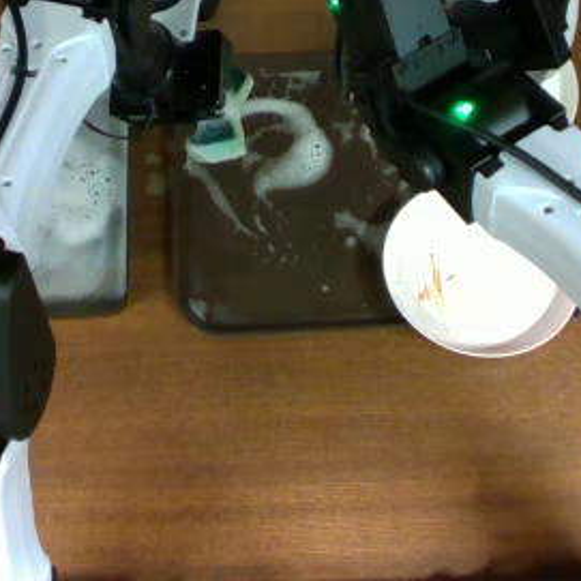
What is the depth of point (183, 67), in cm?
76.3
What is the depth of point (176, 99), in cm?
77.6
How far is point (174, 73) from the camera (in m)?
0.754
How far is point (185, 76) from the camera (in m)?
0.767
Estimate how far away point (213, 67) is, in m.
0.770
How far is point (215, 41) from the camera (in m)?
0.775
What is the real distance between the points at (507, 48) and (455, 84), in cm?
7.0
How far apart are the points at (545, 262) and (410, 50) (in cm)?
14.4
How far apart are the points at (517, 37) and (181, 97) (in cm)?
27.2
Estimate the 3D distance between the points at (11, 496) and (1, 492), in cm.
2.7
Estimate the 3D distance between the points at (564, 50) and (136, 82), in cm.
30.9
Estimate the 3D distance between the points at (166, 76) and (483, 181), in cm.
31.0
